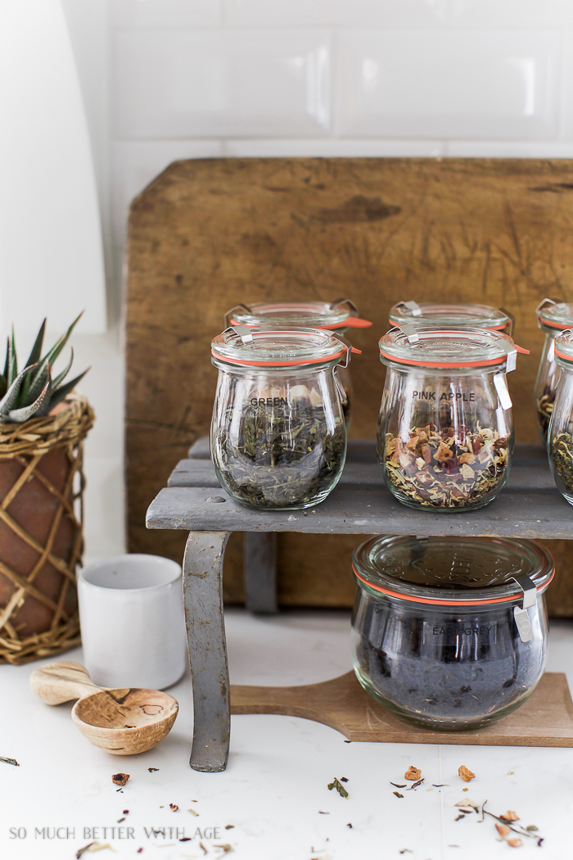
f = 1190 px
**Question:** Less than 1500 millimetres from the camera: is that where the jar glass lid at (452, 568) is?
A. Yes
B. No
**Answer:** A

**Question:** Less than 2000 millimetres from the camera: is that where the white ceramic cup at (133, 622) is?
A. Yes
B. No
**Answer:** A

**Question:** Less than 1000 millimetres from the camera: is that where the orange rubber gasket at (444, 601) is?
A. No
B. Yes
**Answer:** B

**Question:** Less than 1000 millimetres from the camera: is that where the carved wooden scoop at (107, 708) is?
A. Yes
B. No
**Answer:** A

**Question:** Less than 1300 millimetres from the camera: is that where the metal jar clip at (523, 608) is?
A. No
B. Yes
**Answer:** B

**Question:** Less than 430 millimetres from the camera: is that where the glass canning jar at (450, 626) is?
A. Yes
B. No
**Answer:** B

